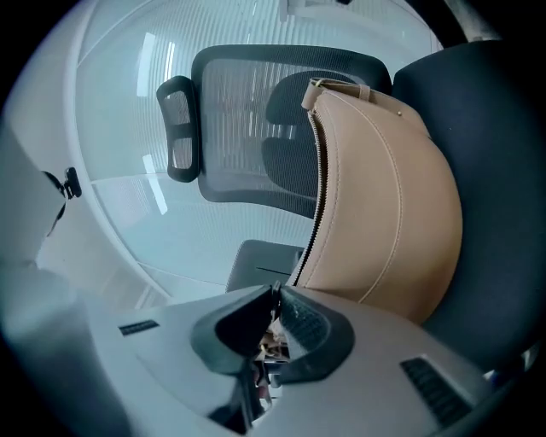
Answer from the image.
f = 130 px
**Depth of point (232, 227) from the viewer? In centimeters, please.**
73.8 centimeters

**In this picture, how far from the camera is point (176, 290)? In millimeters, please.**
1554 millimeters

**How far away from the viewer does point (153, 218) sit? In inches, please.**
28.8 inches

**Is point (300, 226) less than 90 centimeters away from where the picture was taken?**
Yes

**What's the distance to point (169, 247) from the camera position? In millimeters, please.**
913 millimeters

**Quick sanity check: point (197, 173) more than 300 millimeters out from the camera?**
Yes

